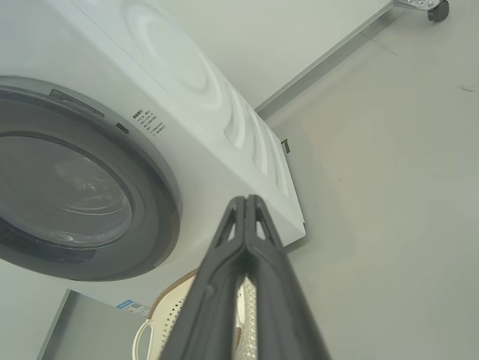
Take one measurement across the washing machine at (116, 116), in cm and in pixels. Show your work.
Physical size ≈ 66.4 cm
Endpoints: (54, 279), (159, 6)
Size in the image = sqrt((159 - 54)^2 + (279 - 6)^2) = 292 px
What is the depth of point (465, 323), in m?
0.388
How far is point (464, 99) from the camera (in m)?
0.623
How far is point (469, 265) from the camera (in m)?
0.429
